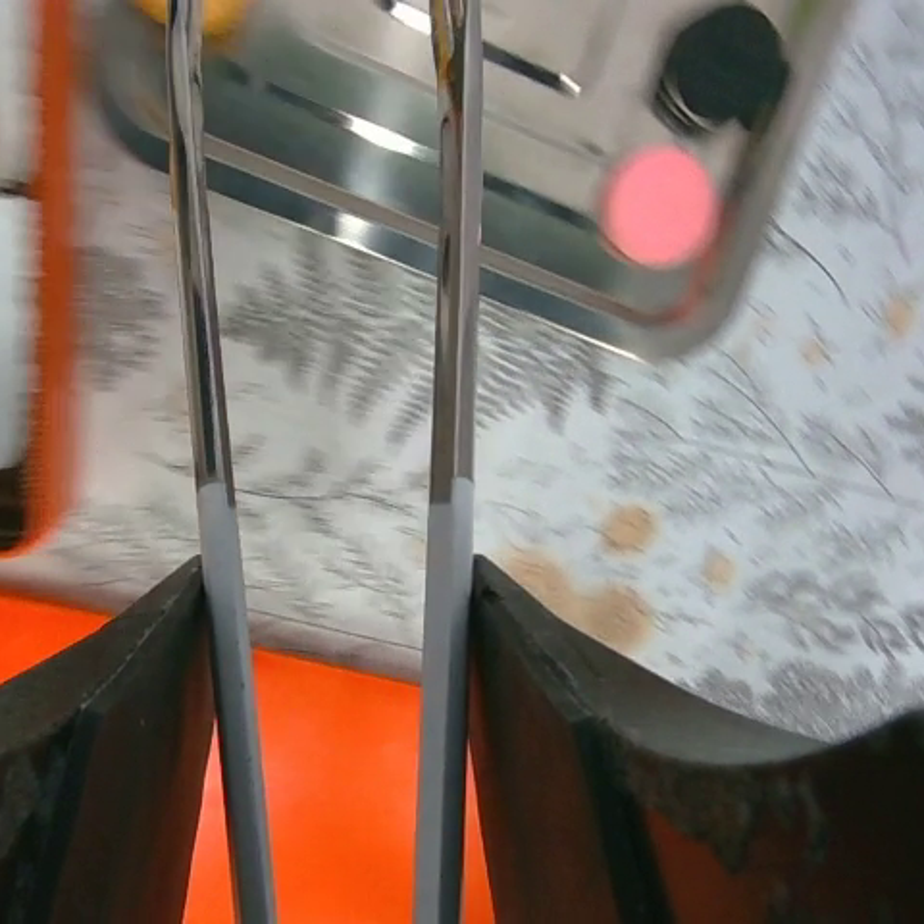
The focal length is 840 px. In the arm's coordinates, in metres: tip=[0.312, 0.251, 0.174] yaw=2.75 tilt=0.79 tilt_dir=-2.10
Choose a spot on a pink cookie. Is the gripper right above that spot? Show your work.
Pink cookie: pixel (661, 205)
Where the gripper would land: (281, 478)
Error right in the picture ≈ 0.146 m
Error up in the picture ≈ 0.104 m
Picture right, in the arm's axes = (cos(yaw), sin(yaw)) = (cos(2.75), sin(2.75)) = (-0.924, 0.382)
Picture up, in the arm's axes = (-sin(yaw), cos(yaw)) = (-0.382, -0.924)
Move = error right · picture right + error up · picture up = 0.146 · (-0.924, 0.382) + 0.104 · (-0.382, -0.924) = (-0.175, -0.040) m
Target = tip + move = (0.312, 0.251) + (-0.175, -0.040) = (0.137, 0.211) m
Distance to move = √((-0.175)² + (-0.040)²) = 0.180 m
Lined up (within 0.02 m)? 0.180 ≥ 0.02, so no
